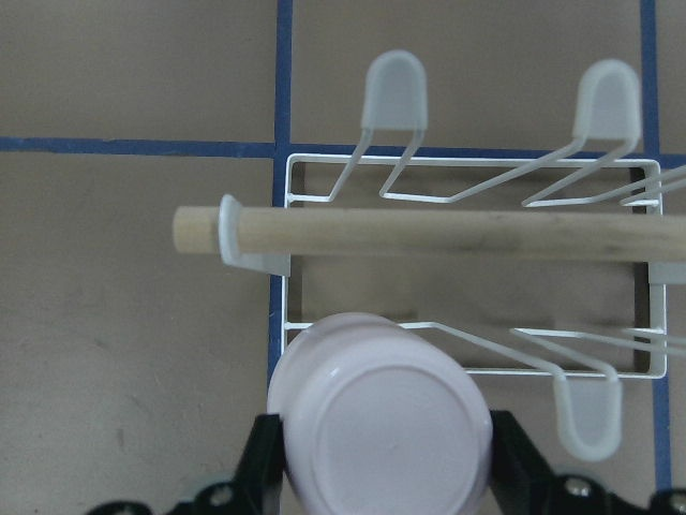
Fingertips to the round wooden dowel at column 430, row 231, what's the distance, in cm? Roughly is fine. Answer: 7
